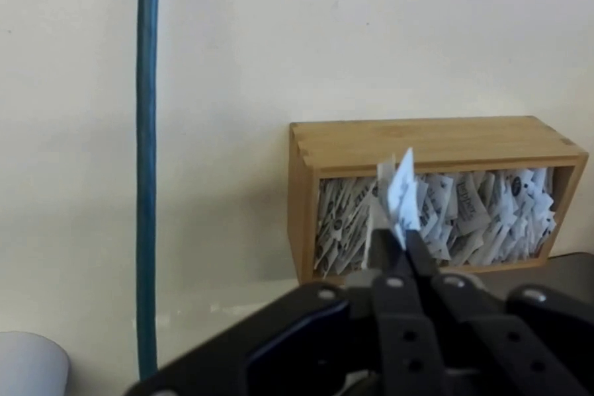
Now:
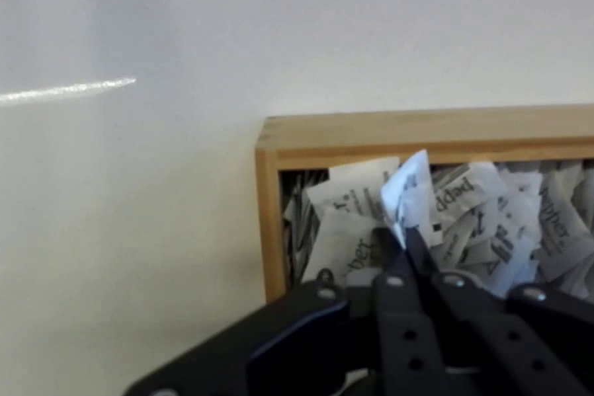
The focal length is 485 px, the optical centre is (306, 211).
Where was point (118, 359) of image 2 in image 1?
[164, 285]
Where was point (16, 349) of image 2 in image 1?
[86, 281]
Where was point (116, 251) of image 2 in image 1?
[172, 212]
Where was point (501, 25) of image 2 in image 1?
[448, 68]
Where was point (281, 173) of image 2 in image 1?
[320, 180]
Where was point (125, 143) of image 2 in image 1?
[186, 138]
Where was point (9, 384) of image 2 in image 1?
[78, 306]
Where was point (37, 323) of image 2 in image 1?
[105, 263]
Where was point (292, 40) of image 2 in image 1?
[313, 72]
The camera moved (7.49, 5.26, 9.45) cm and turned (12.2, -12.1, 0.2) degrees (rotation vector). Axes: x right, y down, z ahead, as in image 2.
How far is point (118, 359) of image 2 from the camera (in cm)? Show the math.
In image 1: (164, 285)
Lens distortion: small
Without the rotation = (164, 285) rotated by (-12.2, 12.1, -0.2) degrees = (266, 391)
Shift in x = 266 − 118 = 148 px
Pixels from centre = 266 − 306 = -40 px
Depth = (focal length × move right − pixels from centre × move ahead) ÷ shift = (485 × 7.49 − (-40) × 9.45) ÷ 148 = (3632.65 − (-378)) ÷ 148 = 4010.65 ÷ 148 = 27.1 cm
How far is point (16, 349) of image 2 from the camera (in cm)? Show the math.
In image 1: (86, 281)
Lens distortion: small
Without the rotation = (86, 281) rotated by (-12.2, 12.1, -0.2) degrees = (193, 383)
Shift in x = 193 − 16 = 177 px
Pixels from centre = 193 − 306 = -113 px
Depth = (focal length × move right − pixels from centre × move ahead) ÷ shift = (485 × 7.49 − (-113) × 9.45) ÷ 177 = (3632.65 − (-1067.85)) ÷ 177 = 4700.5 ÷ 177 = 26.6 cm
